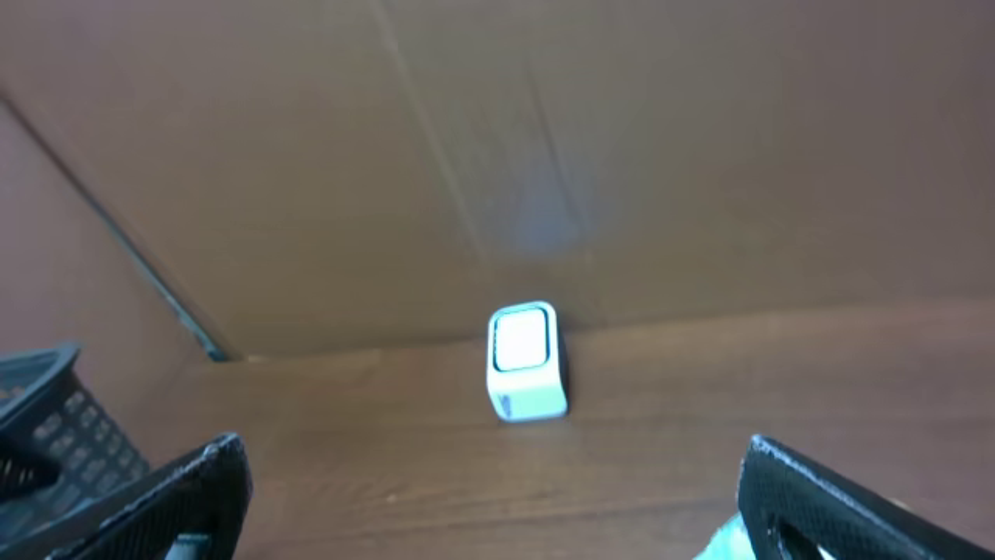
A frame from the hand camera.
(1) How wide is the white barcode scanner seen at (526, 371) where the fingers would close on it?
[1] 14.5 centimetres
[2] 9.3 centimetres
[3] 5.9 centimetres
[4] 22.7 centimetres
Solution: [2] 9.3 centimetres
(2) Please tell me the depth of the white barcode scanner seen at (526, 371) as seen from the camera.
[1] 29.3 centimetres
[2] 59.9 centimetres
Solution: [2] 59.9 centimetres
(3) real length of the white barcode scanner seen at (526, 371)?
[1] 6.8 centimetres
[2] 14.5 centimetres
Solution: [2] 14.5 centimetres
